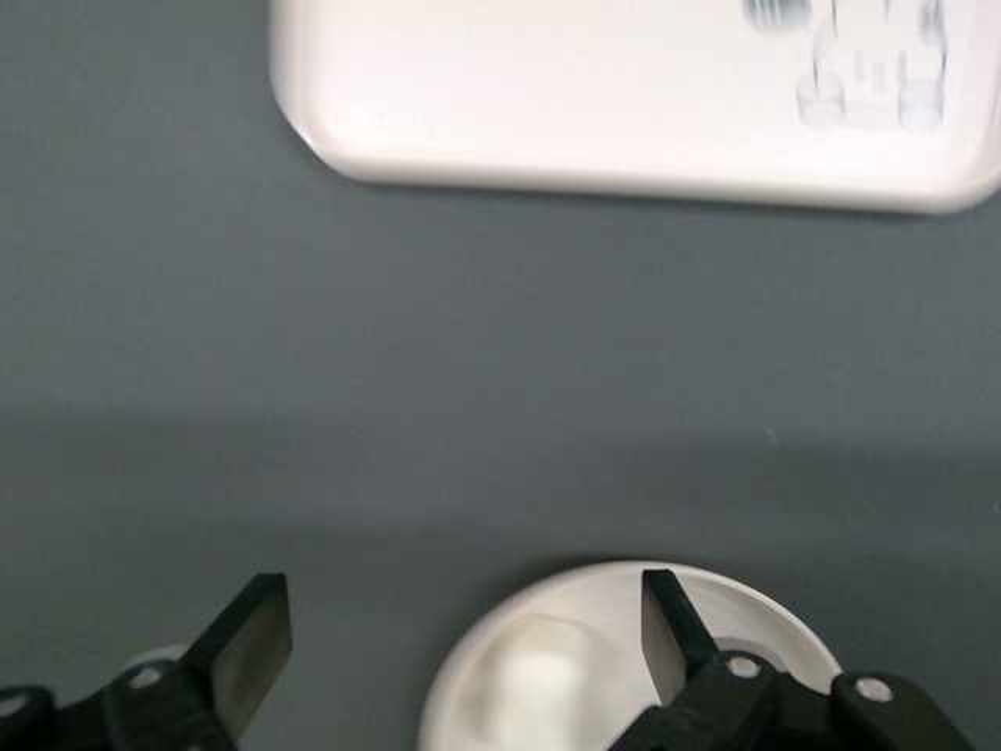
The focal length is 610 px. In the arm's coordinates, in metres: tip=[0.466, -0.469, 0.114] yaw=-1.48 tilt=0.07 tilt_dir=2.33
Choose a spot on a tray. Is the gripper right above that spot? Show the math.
Tray: at (626, 96)
Going straight down, the gripper lands at: (496, 482)
Error right in the picture ≈ 0.060 m
Error up in the picture ≈ 0.168 m
Picture right, in the arm's axes = (cos(yaw), sin(yaw)) = (cos(-1.48), sin(-1.48)) = (0.091, -0.996)
Picture up, in the arm's axes = (-sin(yaw), cos(yaw)) = (0.996, 0.091)
Move = error right · picture right + error up · picture up = 0.060 · (0.091, -0.996) + 0.168 · (0.996, 0.091) = (0.173, -0.044) m
Goal = tip + move = (0.466, -0.469) + (0.173, -0.044) = (0.639, -0.513) m
Distance to move = √(0.173² + (-0.044)²) = 0.179 m
Lined up (within 0.02 m)? 0.179 ≥ 0.02, so no
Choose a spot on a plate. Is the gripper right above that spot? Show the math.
Plate: at (767, 632)
Going straight down, the gripper lands at: (496, 482)
Error right in the picture ≈ 0.123 m
Error up in the picture ≈ -0.070 m
Picture right, in the arm's axes = (cos(yaw), sin(yaw)) = (cos(-1.48), sin(-1.48)) = (0.091, -0.996)
Picture up, in the arm's axes = (-sin(yaw), cos(yaw)) = (0.996, 0.091)
Move = error right · picture right + error up · picture up = 0.123 · (0.091, -0.996) + (-0.070) · (0.996, 0.091) = (-0.059, -0.129) m
Goal = tip + move = (0.466, -0.469) + (-0.059, -0.129) = (0.407, -0.598) m
Distance to move = √((-0.059)² + (-0.129)²) = 0.142 m
Lined up (within 0.02 m)? 0.142 ≥ 0.02, so no
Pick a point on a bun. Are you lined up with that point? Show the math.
Bun: at (541, 679)
Going straight down, the gripper lands at: (496, 482)
Error right in the picture ≈ 0.019 m
Error up in the picture ≈ -0.097 m
Picture right, in the arm's axes = (cos(yaw), sin(yaw)) = (cos(-1.48), sin(-1.48)) = (0.091, -0.996)
Picture up, in the arm's axes = (-sin(yaw), cos(yaw)) = (0.996, 0.091)
Move = error right · picture right + error up · picture up = 0.019 · (0.091, -0.996) + (-0.097) · (0.996, 0.091) = (-0.095, -0.028) m
Goal = tip + move = (0.466, -0.469) + (-0.095, -0.028) = (0.371, -0.497) m
Distance to move = √((-0.095)² + (-0.028)²) = 0.099 m
Lined up (within 0.02 m)? 0.099 ≥ 0.02, so no
